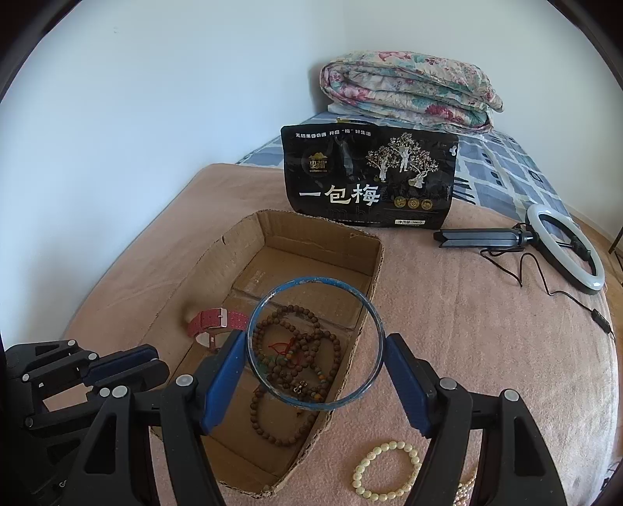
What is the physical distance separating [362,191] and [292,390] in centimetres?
26.1

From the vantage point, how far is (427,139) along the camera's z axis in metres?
0.242

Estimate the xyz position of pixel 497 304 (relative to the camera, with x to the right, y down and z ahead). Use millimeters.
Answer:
(237, 43, 240)

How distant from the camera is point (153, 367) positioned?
0.375ft

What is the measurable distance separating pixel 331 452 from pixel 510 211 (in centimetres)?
54.7

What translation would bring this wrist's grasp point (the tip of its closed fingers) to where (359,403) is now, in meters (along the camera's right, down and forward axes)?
(0.041, 0.085, 0.063)

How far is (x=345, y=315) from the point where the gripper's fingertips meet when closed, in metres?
0.125

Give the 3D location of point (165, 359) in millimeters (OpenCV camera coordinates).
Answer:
(-153, 92, 202)

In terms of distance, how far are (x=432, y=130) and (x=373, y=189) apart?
713 mm

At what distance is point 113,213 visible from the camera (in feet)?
1.077

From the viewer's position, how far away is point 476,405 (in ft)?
0.199

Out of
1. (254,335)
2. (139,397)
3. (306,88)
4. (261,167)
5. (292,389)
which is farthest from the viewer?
(306,88)

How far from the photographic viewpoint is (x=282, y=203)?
39.9cm

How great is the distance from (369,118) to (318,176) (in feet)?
2.357

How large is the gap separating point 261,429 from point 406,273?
239 mm

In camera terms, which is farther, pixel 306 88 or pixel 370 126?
pixel 306 88

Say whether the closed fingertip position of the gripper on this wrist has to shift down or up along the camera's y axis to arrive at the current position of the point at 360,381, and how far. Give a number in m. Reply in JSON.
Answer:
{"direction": "down", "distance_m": 0.068}

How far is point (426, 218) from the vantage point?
316 mm

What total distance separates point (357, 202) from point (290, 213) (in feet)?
0.341

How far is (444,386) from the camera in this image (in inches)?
2.71

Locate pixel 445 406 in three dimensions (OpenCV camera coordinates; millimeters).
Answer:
(44, 45, 61)

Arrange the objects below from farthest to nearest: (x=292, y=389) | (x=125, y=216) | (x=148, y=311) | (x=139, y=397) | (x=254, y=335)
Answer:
1. (x=125, y=216)
2. (x=148, y=311)
3. (x=254, y=335)
4. (x=292, y=389)
5. (x=139, y=397)

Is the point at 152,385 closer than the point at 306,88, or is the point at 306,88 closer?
the point at 152,385

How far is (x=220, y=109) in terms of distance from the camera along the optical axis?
0.478 meters

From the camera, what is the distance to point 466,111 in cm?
64.0

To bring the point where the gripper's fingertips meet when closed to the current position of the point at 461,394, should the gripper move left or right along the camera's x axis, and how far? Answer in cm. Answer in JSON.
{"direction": "right", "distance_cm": 5.0}

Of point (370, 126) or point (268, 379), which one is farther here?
point (370, 126)
